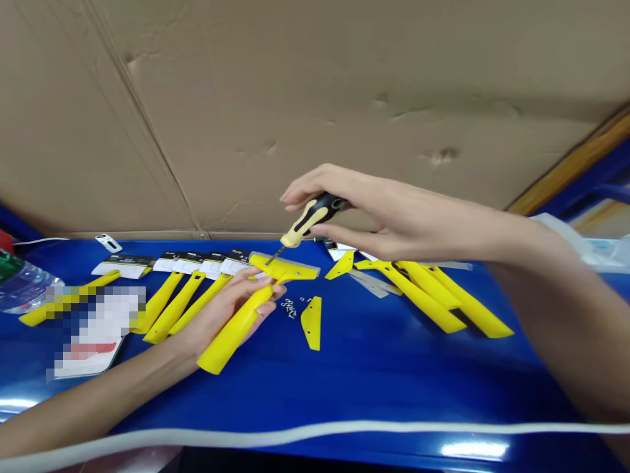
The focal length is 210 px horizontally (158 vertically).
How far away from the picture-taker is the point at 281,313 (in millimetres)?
324

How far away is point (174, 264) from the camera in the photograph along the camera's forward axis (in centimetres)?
36.1

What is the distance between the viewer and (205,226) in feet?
1.424

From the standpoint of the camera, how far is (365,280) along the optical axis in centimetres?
40.7

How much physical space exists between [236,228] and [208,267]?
14.1 cm

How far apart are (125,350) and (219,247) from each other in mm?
260

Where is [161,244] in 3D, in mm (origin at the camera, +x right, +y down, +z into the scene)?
(-366, 27, 431)

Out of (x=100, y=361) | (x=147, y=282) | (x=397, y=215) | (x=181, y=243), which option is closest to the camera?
(x=397, y=215)

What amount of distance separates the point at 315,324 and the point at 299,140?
1.180 feet

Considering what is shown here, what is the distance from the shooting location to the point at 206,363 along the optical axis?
7.58 inches

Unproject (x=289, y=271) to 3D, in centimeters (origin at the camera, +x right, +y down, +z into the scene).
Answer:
(-3.7, 6.5, 29.5)

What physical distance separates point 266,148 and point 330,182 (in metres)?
0.202

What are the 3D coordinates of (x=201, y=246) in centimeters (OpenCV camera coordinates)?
(-25.1, 2.9, 41.9)

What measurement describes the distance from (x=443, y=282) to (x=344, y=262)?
0.509 feet

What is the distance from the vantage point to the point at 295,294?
0.358m

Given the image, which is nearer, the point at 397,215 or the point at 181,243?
the point at 397,215

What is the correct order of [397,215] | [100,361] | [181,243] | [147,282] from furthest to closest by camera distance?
1. [181,243]
2. [147,282]
3. [100,361]
4. [397,215]

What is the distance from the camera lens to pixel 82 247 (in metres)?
0.463

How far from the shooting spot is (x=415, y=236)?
160mm

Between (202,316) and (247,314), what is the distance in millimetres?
54

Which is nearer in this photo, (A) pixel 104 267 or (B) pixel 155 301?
(B) pixel 155 301

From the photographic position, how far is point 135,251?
401 millimetres

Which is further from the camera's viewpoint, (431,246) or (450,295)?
(450,295)
